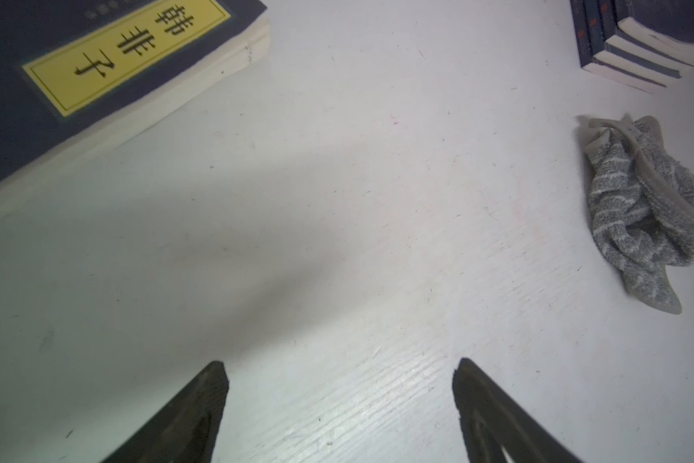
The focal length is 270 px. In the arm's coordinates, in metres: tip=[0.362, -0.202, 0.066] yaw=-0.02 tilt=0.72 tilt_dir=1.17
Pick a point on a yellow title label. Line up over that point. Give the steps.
Yellow title label: at (77, 73)
Spot straight below the gripper: (310, 337)
Gap right in the image ≈ -0.114 m
Gap up in the image ≈ 0.120 m
Image right, in the arm's axes = (cos(yaw), sin(yaw)) = (cos(-0.02), sin(-0.02)) = (1.000, -0.020)
Image up, in the arm's axes = (-sin(yaw), cos(yaw)) = (0.020, 1.000)
Move = gap right × image right + gap up × image up = -0.114 × (1.000, -0.020) + 0.120 × (0.020, 1.000) = (-0.112, 0.122) m
Goal = tip + move = (0.362, -0.202) + (-0.112, 0.122) = (0.250, -0.080) m
Distance to move = √((-0.112)² + 0.122²) = 0.166 m
Lined up before moving (within 0.02 m)? 0.166 ≥ 0.02, so no
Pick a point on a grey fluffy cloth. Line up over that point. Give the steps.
Grey fluffy cloth: at (652, 227)
Spot straight below the gripper: (310, 337)
Gap right in the image ≈ 0.293 m
Gap up in the image ≈ 0.070 m
Image right, in the arm's axes = (cos(yaw), sin(yaw)) = (cos(-0.02), sin(-0.02)) = (1.000, -0.020)
Image up, in the arm's axes = (-sin(yaw), cos(yaw)) = (0.020, 1.000)
Move = gap right × image right + gap up × image up = 0.293 × (1.000, -0.020) + 0.070 × (0.020, 1.000) = (0.294, 0.064) m
Goal = tip + move = (0.362, -0.202) + (0.294, 0.064) = (0.656, -0.138) m
Distance to move = √(0.294² + 0.064²) = 0.301 m
Lined up before moving (within 0.02 m)? 0.301 ≥ 0.02, so no
